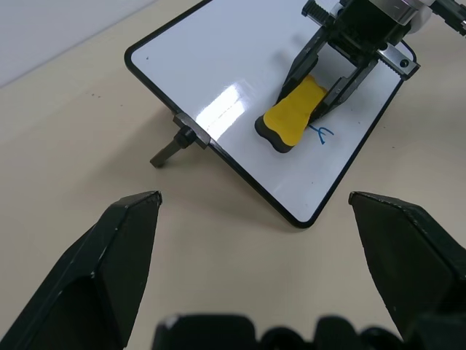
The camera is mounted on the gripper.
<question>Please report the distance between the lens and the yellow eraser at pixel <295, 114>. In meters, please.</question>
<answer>0.234 m.</answer>
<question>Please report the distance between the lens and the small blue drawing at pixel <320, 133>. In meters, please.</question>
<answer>0.261 m.</answer>
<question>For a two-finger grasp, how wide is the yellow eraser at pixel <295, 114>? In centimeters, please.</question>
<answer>3.0 cm.</answer>
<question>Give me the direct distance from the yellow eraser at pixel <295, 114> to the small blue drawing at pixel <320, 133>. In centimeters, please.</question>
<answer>4.2 cm.</answer>
